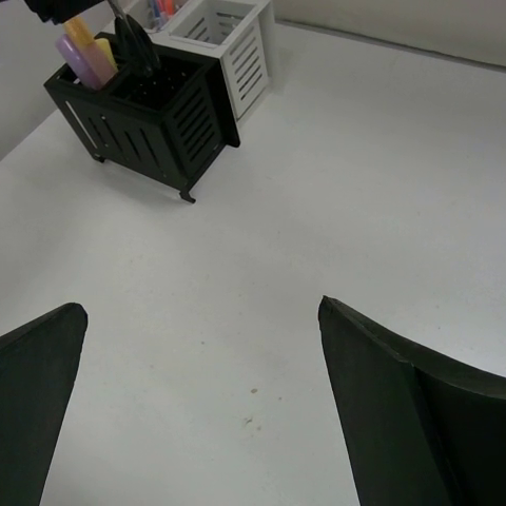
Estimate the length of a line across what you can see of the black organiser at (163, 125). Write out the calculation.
Real size ≈ 15.4 cm
Edges: (119, 164), (171, 49)
Size in the image = √((171 - 119)² + (164 - 49)²) = 126 px
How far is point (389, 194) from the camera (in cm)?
45.5
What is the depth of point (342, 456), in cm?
34.1
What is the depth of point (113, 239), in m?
0.514
